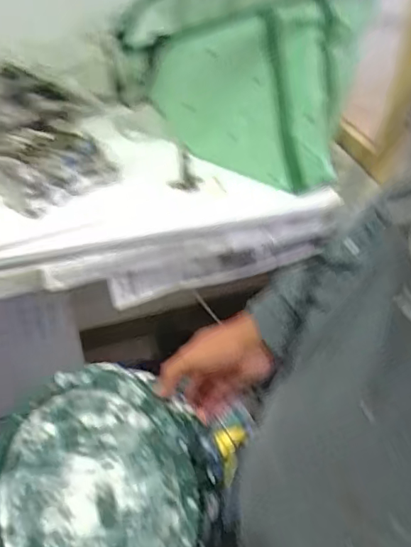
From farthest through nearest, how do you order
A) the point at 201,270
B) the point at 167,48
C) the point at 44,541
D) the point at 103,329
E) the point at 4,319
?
the point at 103,329
the point at 4,319
the point at 201,270
the point at 167,48
the point at 44,541

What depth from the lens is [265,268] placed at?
3.479ft

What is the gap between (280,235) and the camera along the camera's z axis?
3.289ft

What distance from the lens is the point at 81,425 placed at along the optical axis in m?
0.701

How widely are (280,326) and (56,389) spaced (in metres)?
0.319

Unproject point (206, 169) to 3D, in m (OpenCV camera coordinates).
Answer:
(0.003, -0.193, 0.974)

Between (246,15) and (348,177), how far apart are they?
39.6cm

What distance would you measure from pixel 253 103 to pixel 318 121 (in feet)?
0.565

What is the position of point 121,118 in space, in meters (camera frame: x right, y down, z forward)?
(-0.168, -0.312, 1.056)

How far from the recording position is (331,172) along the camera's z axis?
978mm

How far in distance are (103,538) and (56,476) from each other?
10.0 centimetres

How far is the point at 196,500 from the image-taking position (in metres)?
0.609

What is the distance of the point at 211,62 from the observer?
0.932 meters

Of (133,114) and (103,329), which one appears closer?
(133,114)

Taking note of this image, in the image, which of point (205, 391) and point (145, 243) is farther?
point (145, 243)

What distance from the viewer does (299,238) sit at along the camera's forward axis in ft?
3.413

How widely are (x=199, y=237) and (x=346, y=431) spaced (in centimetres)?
68.1

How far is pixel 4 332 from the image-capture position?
5.047 feet

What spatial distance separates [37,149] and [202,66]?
331 millimetres

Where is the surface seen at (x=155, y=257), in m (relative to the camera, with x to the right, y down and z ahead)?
(-0.088, -0.029, 0.933)

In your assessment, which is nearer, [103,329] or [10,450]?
[10,450]

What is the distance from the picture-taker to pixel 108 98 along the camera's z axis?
1.110m

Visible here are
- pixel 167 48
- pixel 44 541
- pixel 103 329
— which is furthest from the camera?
pixel 103 329
